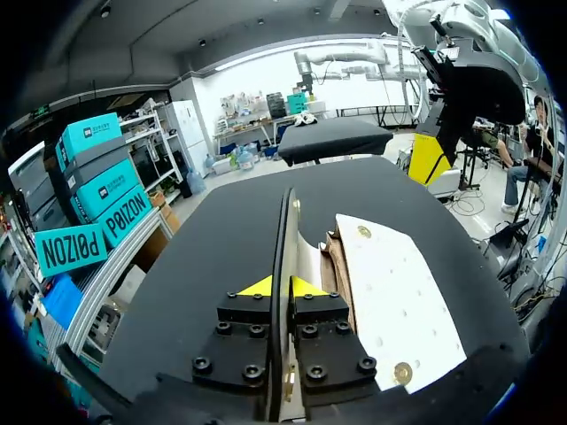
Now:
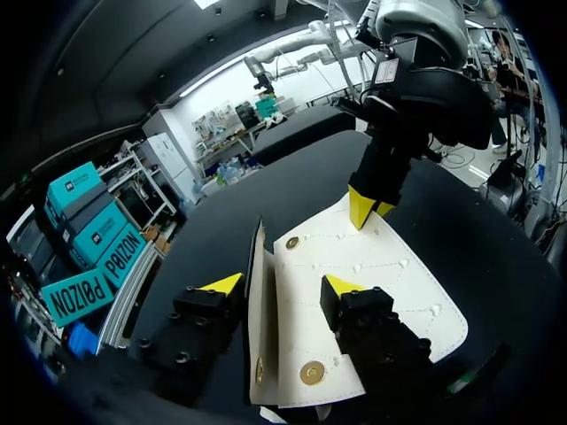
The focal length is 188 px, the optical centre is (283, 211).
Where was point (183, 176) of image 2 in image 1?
[198, 148]
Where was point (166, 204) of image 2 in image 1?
[174, 170]
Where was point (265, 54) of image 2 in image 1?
[318, 56]
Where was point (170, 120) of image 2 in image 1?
[199, 90]
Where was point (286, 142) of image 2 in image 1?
[316, 147]
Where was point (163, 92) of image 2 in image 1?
[200, 61]
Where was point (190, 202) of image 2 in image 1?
[198, 175]
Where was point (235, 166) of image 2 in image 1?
[251, 151]
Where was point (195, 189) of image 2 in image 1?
[206, 164]
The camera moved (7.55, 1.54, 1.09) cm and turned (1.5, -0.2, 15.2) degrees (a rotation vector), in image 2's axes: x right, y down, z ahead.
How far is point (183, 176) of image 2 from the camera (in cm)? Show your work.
Match in image 1: (198, 148)
Lens distortion: too large to triangulate
Depth ≈ 405.6 cm
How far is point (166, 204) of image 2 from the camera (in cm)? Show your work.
Match in image 1: (174, 170)
Lens distortion: too large to triangulate
Depth ≈ 323.2 cm
